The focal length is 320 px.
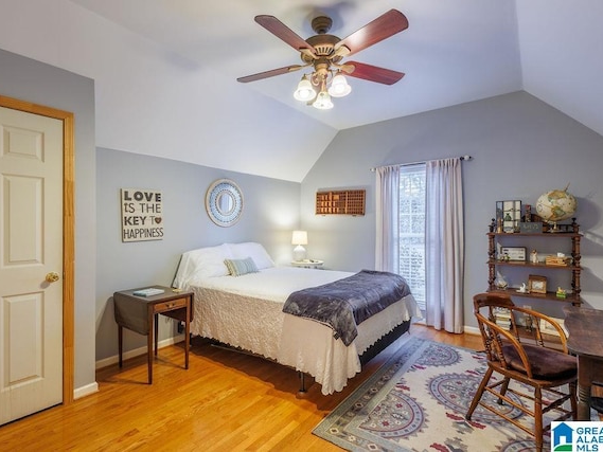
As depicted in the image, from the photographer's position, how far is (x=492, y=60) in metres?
2.95

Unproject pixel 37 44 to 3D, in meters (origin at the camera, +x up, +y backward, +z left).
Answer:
(1.22, -2.11, 1.77)

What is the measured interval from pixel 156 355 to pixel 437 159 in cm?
405

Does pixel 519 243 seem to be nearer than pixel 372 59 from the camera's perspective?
No

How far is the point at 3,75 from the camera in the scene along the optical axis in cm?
203

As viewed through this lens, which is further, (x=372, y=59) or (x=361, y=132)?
(x=361, y=132)

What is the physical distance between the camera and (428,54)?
280 centimetres

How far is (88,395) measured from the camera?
2451 mm

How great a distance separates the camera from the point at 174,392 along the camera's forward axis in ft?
8.44

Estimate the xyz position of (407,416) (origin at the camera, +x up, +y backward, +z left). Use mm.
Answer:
(-1339, -2291, -742)

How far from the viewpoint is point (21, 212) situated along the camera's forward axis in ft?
7.02

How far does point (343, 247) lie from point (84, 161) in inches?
144

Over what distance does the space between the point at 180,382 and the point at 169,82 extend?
8.72 feet

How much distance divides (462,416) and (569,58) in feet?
8.51

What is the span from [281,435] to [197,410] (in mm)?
683

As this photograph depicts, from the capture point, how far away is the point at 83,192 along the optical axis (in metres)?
2.43

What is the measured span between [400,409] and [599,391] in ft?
4.50

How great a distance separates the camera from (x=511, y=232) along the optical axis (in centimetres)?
356

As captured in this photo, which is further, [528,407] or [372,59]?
[372,59]

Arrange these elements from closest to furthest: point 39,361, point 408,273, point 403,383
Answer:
point 39,361
point 403,383
point 408,273

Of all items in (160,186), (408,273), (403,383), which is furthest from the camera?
(408,273)

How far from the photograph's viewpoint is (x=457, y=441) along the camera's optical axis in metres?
2.03

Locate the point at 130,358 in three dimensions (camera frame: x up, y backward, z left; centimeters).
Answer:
(-133, -319, 172)
